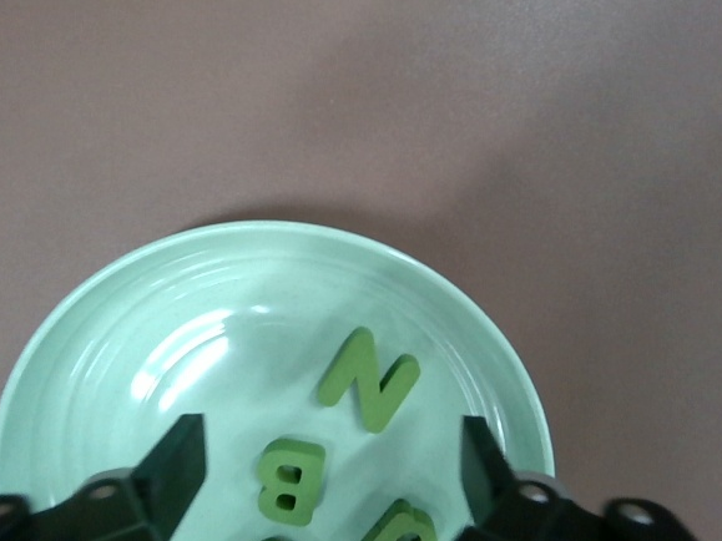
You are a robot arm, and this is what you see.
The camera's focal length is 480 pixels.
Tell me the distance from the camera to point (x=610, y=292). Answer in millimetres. The distance between the camera and point (x=610, y=292) comes out to 189 mm.
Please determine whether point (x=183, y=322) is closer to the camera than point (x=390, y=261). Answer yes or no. No
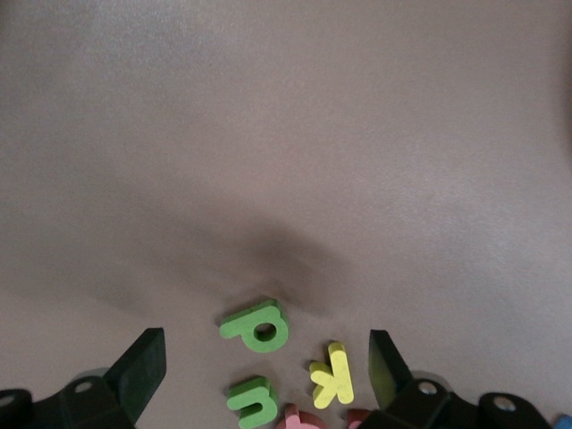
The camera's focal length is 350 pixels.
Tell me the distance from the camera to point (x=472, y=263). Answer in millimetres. The distance between the camera and point (x=472, y=263) comes out to 178 mm.
